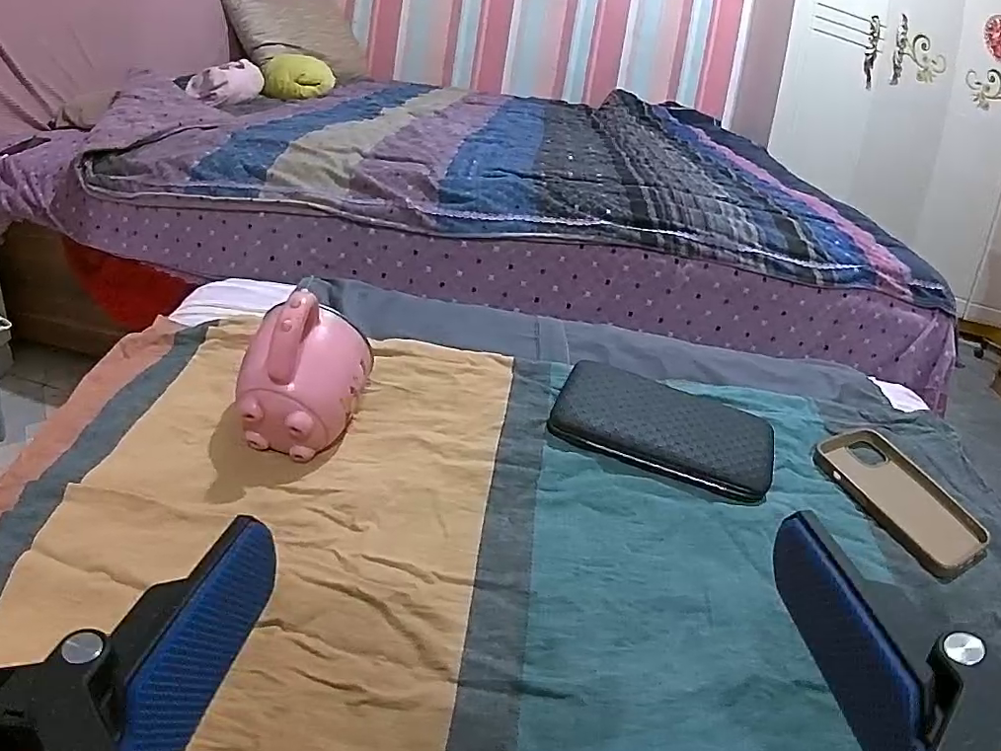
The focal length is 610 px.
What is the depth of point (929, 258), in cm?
218.6
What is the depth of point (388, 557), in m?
0.29
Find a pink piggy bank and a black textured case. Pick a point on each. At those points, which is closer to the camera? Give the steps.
Pink piggy bank: at (304, 366), depth ≈ 32.2 cm
Black textured case: at (611, 411), depth ≈ 40.1 cm
Comparison: 32.2 < 40.1
Answer: pink piggy bank
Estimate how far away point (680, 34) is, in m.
2.47
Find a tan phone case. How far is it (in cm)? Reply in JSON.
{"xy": [864, 464], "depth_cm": 40.6}
